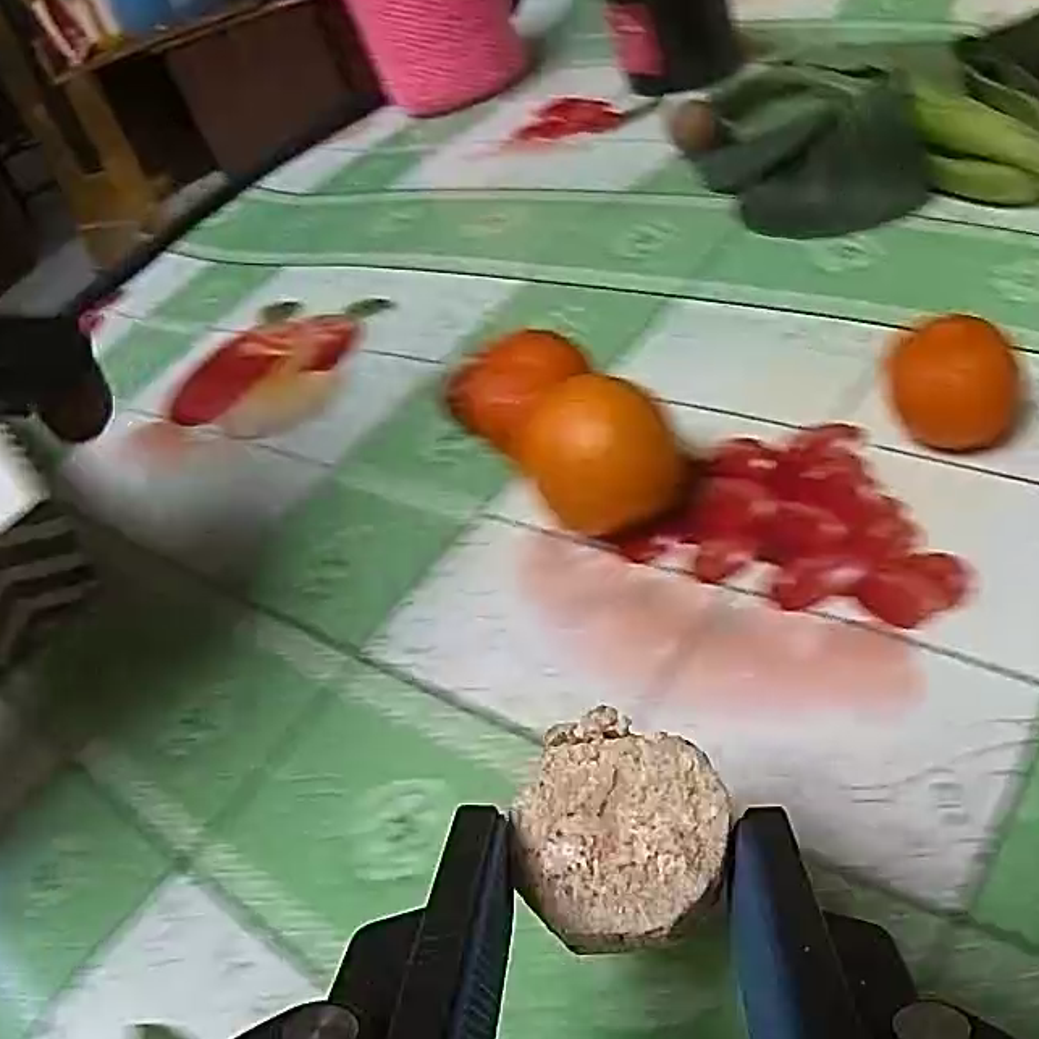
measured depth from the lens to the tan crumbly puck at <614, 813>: 0.118 metres
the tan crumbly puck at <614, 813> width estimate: 0.027 metres
